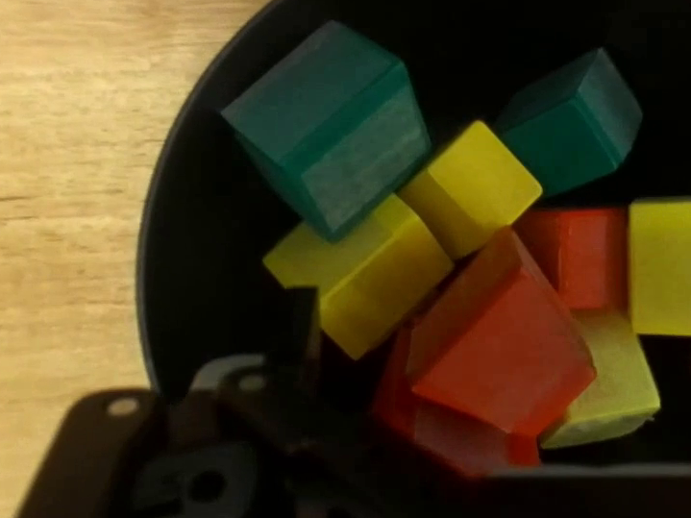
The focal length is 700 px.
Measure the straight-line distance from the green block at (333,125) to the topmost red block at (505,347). Approx. 6.7 centimetres
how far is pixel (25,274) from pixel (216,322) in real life Approx. 8.0 centimetres
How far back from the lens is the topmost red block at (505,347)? Approx. 16.8 centimetres
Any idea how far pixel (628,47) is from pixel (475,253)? Approx. 7.0 centimetres
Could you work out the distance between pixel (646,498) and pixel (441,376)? Approx. 8.2 centimetres
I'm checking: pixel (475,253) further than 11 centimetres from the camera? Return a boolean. True
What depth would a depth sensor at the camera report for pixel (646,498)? Approx. 8.9 centimetres
